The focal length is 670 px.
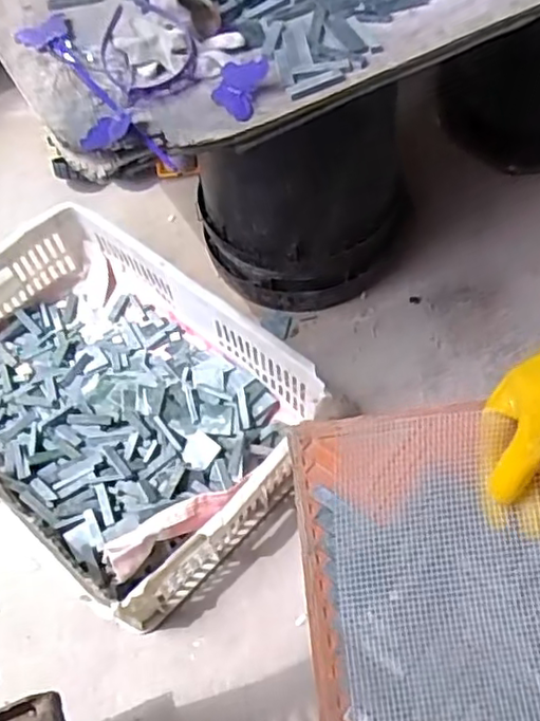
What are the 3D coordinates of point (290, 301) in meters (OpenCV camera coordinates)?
(0.036, -0.083, 1.095)

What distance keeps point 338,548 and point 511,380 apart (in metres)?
0.176

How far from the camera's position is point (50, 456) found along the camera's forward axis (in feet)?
2.974

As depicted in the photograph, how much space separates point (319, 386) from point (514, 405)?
454 millimetres

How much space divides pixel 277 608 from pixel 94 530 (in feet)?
0.880

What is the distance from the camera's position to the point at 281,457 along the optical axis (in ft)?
2.817

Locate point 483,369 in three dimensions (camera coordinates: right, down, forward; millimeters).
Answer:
(344, 24, 1063)

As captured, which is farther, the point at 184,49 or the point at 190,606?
the point at 190,606

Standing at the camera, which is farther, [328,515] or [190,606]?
[190,606]

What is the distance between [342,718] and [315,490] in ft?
0.548

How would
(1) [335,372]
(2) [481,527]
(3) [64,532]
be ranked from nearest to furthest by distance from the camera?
1. (2) [481,527]
2. (3) [64,532]
3. (1) [335,372]

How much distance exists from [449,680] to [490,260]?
0.883 m

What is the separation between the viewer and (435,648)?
0.450 m

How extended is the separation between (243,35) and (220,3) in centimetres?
7.1

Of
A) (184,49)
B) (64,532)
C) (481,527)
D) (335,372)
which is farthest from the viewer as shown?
(335,372)

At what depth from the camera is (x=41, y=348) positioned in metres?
1.061

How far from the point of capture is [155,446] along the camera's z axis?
3.054ft

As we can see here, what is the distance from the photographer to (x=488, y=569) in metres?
0.471

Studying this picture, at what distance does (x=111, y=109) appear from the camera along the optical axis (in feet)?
2.287

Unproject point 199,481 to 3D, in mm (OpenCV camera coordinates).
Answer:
(-94, 174, 909)

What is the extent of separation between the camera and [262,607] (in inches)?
35.11

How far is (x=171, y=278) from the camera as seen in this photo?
3.383 ft

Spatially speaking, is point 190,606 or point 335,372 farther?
point 335,372
